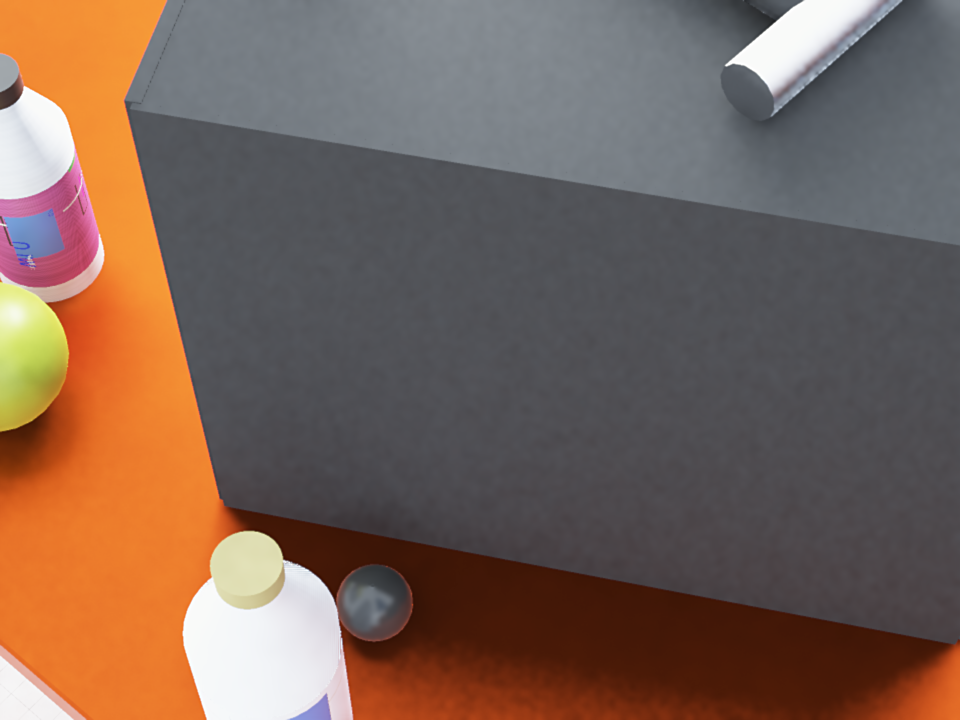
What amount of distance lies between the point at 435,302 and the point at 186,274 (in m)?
0.116

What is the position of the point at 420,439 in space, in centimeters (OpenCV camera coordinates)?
(-2.9, 3.9, 87.9)

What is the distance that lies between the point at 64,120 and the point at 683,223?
430 millimetres

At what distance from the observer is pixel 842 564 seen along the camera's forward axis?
0.893 m

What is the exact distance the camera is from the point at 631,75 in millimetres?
724

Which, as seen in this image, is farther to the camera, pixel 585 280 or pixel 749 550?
pixel 749 550

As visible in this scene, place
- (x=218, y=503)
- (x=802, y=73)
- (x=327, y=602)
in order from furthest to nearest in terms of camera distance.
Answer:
1. (x=218, y=503)
2. (x=327, y=602)
3. (x=802, y=73)

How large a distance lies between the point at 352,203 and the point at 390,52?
0.064 metres

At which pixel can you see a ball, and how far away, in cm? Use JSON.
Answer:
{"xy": [374, 602], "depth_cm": 90.8}

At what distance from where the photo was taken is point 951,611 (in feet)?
2.983

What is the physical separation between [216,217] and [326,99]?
8.1cm

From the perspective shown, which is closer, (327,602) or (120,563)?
(327,602)

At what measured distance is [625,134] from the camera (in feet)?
2.319

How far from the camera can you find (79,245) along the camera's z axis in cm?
103.6

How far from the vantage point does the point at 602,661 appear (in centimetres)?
93.2

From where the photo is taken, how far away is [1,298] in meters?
0.969

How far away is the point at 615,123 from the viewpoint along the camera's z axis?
71.0cm

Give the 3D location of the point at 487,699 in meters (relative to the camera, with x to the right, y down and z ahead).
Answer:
(0.004, 0.175, 0.919)
